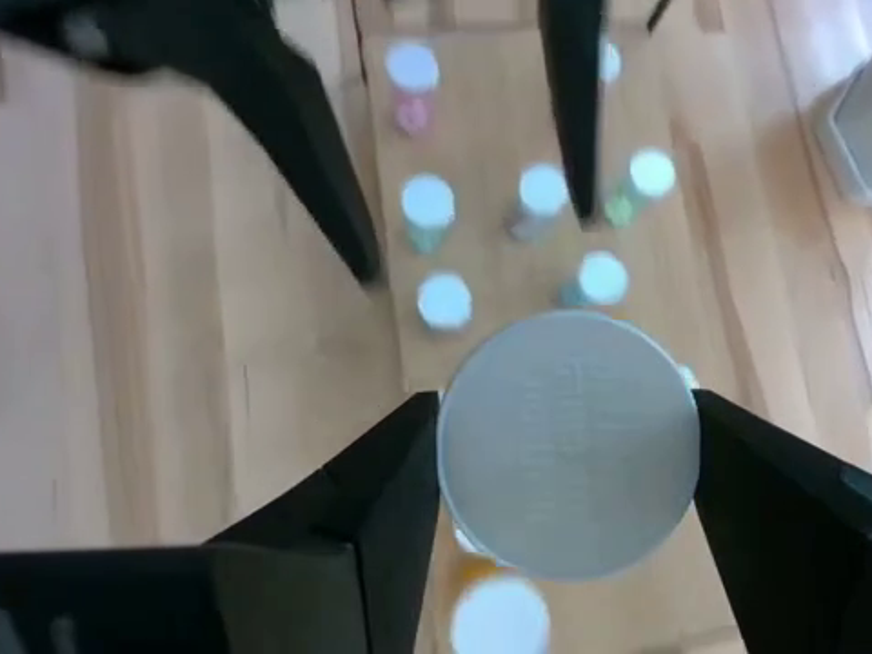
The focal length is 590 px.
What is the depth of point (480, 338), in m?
0.353
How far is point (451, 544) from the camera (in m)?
0.333
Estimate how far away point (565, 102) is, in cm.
13.8
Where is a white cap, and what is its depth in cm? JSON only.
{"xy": [409, 62], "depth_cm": 31.3}
